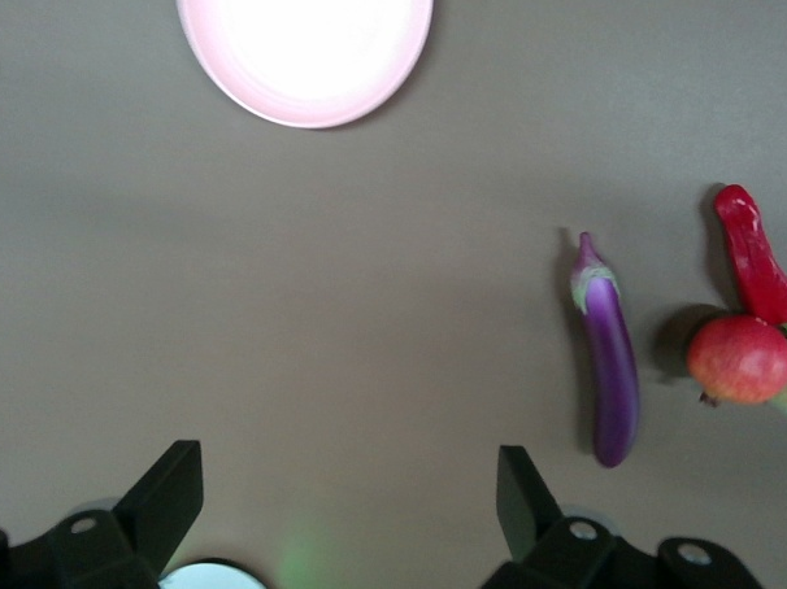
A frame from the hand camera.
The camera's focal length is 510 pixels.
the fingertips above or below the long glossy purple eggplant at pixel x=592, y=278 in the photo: Below
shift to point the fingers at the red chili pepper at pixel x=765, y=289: 0.346 meters to the right; 0.032 meters up
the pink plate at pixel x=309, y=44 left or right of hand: Left
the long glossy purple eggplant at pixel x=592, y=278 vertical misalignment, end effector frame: 0.043 meters up
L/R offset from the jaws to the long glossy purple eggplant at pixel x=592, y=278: 0.191 meters to the right
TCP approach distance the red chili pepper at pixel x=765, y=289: 0.278 meters
